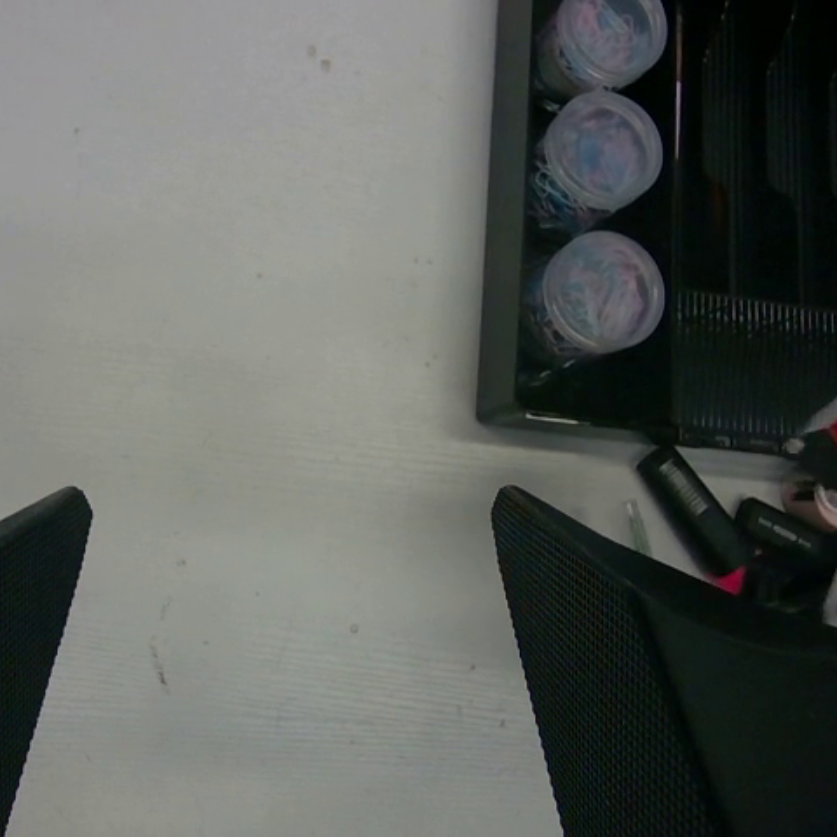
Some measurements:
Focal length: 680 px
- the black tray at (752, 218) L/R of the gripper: right
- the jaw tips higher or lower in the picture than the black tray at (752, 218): lower
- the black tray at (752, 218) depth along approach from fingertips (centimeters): 27.0
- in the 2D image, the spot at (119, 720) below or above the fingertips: below
